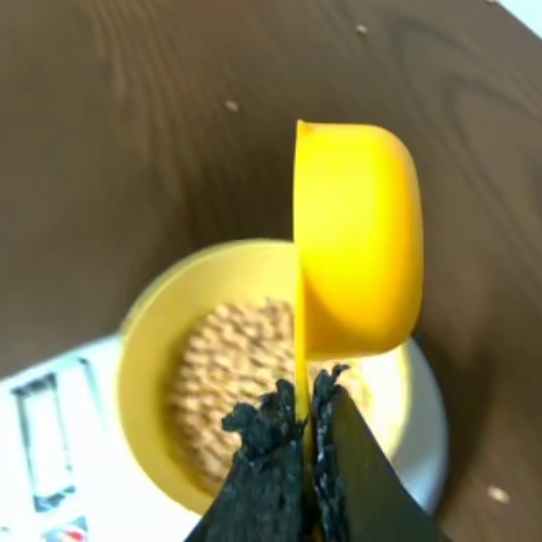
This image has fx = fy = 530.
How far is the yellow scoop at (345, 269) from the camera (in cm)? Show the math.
Actual span ≈ 2.5 cm
Edge pixels: (299, 269), (421, 269)
Apparent span = 421 - 299 = 122 px
Distance = focal length × actual span / apparent span = 530 × 2.5 / 122 = 10.9 cm
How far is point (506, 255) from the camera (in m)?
0.339
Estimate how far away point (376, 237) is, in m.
0.101
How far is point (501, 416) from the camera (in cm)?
28.3
